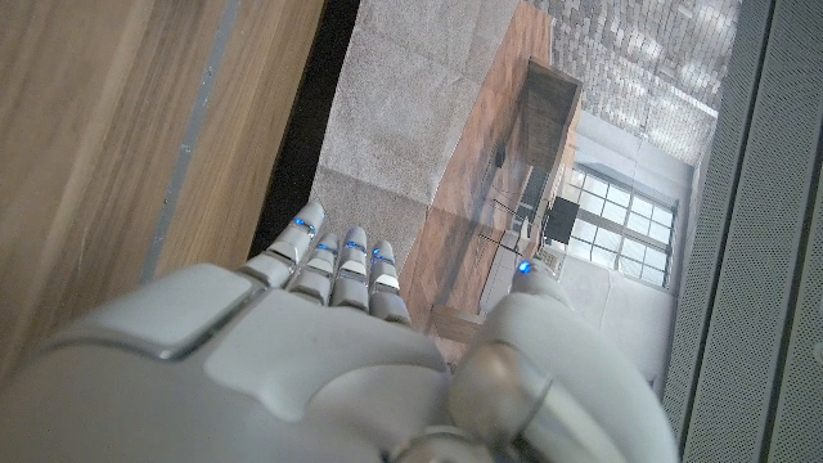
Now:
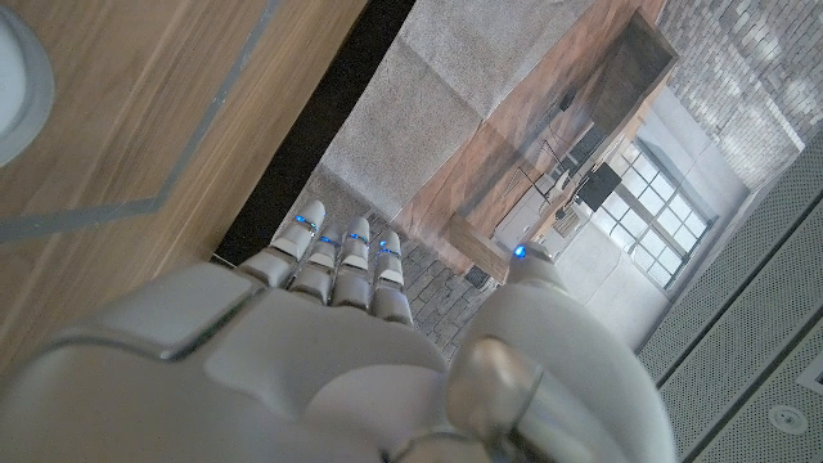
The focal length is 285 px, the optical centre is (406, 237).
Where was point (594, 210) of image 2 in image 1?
[566, 243]
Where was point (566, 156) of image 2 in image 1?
[519, 205]
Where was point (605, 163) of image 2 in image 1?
[557, 197]
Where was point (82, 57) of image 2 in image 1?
out of view
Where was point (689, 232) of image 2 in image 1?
[660, 225]
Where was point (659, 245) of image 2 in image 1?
[639, 248]
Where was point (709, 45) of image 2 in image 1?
[602, 64]
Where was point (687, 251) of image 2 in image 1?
[666, 243]
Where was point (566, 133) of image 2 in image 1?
[511, 185]
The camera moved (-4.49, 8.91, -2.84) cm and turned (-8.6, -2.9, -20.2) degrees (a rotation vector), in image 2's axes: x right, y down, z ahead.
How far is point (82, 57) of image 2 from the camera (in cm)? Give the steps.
Same point in image 1: out of view, so can't triangulate
Depth by eye ≈ 14.8 cm
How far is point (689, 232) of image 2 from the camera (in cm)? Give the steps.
Same point in image 1: (660, 225)
Lens distortion: small
Corrected for the turn = (660, 225) rotated by (8.6, 2.9, 20.2) degrees = (681, 277)
Shift in y = 277 - 232 = 45 px
Pixels from centre = 277 - 237 = 40 px
Depth = (focal length · move down - pixels from centre · move ahead) / shift = (285 · 8.91 - 40 · (-2.84)) / 45 = (2539.35 - (-113.6)) / 45 = 2652.95 / 45 = 59.0 cm
